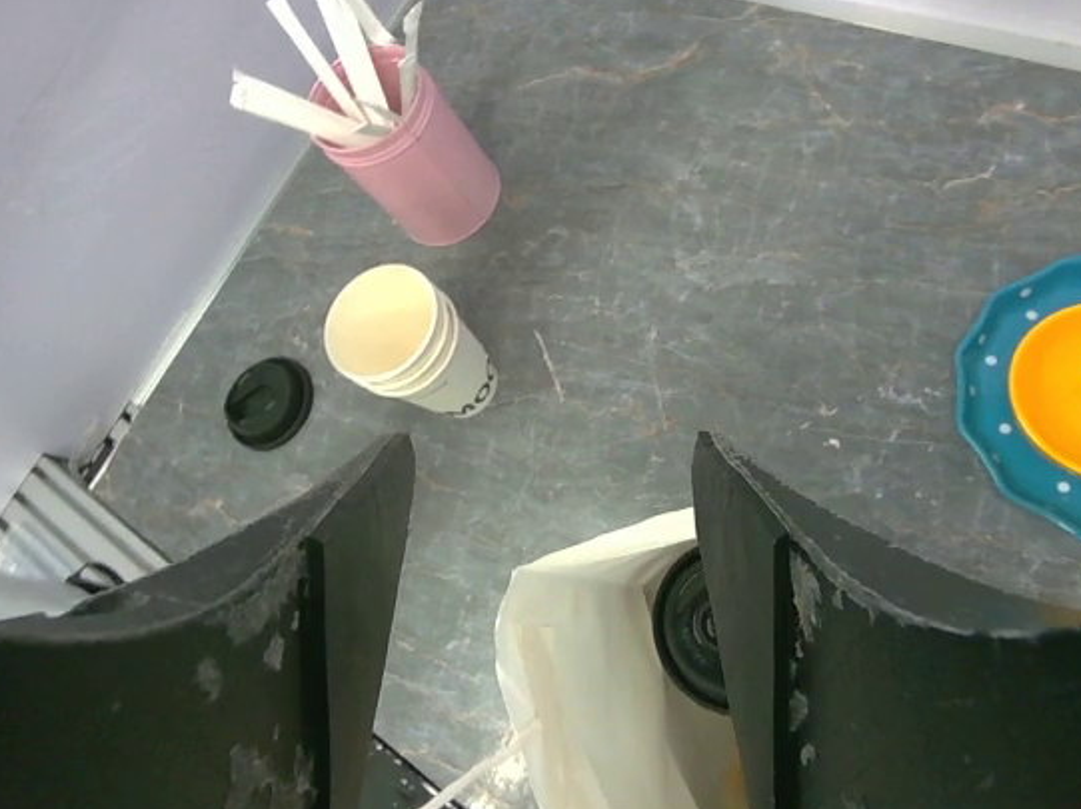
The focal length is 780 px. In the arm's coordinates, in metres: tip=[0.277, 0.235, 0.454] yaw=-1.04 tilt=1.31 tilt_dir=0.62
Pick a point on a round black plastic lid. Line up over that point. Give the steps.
Round black plastic lid: at (682, 610)
Spot straight below the gripper: (762, 624)
Gap right in the image ≈ -0.029 m
Gap up in the image ≈ -0.002 m
Image right, in the arm's axes = (cos(yaw), sin(yaw)) = (cos(-1.04), sin(-1.04)) = (0.506, -0.862)
Image up, in the arm's axes = (-sin(yaw), cos(yaw)) = (0.862, 0.506)
Move = gap right × image right + gap up × image up = -0.029 × (0.506, -0.862) + (-0.002) × (0.862, 0.506) = (-0.016, 0.024) m
New position = tip + move = (0.277, 0.235) + (-0.016, 0.024) = (0.261, 0.259) m
Length of the move = √((-0.016)² + 0.024²) = 0.029 m
Already lined up (within 0.02 m)? 0.029 ≥ 0.02, so no
